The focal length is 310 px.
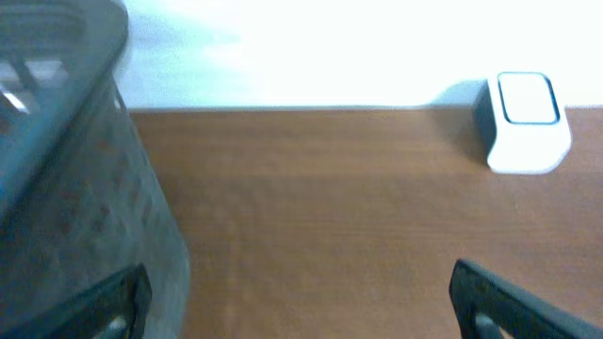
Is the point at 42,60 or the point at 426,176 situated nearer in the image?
the point at 42,60

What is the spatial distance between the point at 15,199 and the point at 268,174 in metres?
0.359

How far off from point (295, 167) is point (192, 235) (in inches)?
6.73

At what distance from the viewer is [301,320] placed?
32.5 centimetres

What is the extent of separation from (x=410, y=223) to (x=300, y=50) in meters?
0.295

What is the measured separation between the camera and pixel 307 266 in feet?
1.187

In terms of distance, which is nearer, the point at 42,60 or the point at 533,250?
the point at 42,60

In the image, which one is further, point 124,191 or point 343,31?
point 343,31

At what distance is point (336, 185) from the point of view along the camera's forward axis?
17.09 inches

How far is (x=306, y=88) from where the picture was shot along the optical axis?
51.5cm

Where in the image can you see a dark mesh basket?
(67,161)

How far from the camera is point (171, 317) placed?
0.925ft

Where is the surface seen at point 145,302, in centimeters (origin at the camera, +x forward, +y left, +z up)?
(9.5, 4.9, -4.2)

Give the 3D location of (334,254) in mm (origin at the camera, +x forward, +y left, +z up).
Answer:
(370, -38, -102)

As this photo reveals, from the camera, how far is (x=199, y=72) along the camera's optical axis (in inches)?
19.51

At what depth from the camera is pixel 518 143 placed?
40.2 centimetres

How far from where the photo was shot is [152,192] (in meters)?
0.224

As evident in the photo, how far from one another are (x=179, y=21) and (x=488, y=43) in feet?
1.469
